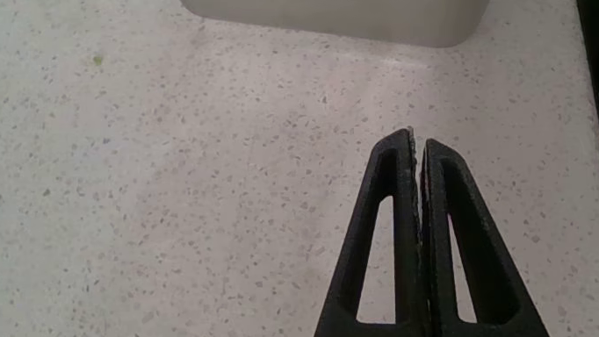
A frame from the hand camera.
Range to the point at x=557, y=10, in centimetres? Tell me briefly.
The camera is 36.1 cm from the point at x=557, y=10.

how far away is the point at x=74, y=21 from the camera in this shot
Measure in centimetres. Tell me briefly.
Close to 39.5 cm.

Report the point-to-point distance between the point at x=486, y=16 and the point at x=353, y=118. Measure in centimetres. Tell me briefly.
That's roughly 12.1 cm.

Please report how much more distance separates the camera from the point at x=353, y=118 than from the point at x=583, y=263. Measure in centimetres. Tell me briefly.
The point at x=353, y=118 sits 6.3 cm further back.

Tell me how far into the scene the point at x=366, y=21 sits, measured from the camera. Measure in centimetres. Tell me briefly.
Approximately 34.7 cm.

Calculate the distance from the point at x=366, y=21 to the point at x=583, y=263. Measure in centimetres. Tell me briefly.
18.7 cm

